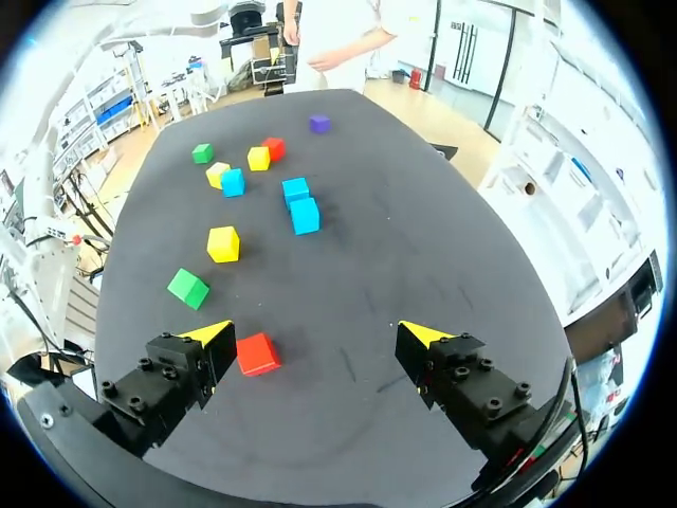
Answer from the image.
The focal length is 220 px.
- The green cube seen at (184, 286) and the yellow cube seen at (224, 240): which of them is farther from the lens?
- the yellow cube
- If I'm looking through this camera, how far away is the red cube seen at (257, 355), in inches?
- ~6.5 inches
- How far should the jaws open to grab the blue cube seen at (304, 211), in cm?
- ~3.1 centimeters
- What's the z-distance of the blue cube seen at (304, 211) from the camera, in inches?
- ~10.2 inches
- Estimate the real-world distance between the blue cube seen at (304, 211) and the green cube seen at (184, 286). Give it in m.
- ~0.159 meters
